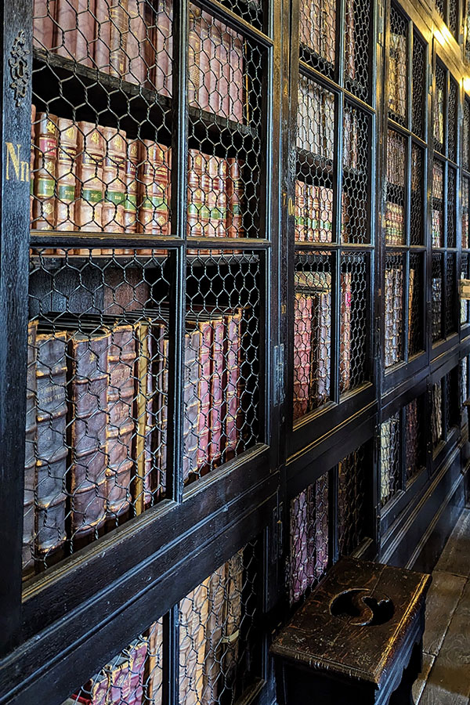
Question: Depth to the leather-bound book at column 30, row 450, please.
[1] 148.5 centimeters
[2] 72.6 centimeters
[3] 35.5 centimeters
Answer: 1

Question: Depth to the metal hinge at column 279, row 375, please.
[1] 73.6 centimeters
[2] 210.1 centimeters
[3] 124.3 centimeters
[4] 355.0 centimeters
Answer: 2

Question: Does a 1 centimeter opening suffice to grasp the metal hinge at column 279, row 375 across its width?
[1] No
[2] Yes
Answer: 1

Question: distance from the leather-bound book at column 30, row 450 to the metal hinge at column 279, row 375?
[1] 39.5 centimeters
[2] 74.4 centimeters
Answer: 2

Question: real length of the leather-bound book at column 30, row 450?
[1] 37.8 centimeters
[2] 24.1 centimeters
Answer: 1

